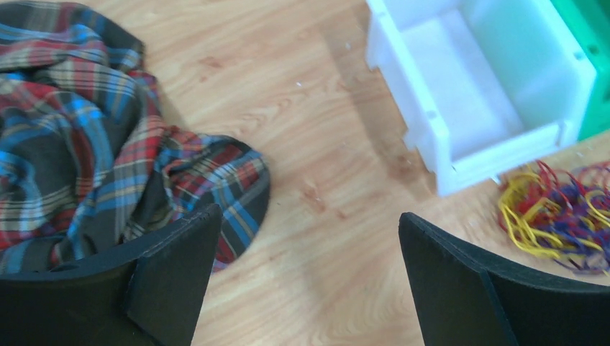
(1) Of the two sideways gaps around the green plastic bin at (590,27), is the gap to the left border the smaller one?
1. yes 2. no
Solution: 2.
(2) When adding a border on one side to centre the white plastic bin at (488,71), which side gets the border, left or right?
1. left 2. right
Solution: 2.
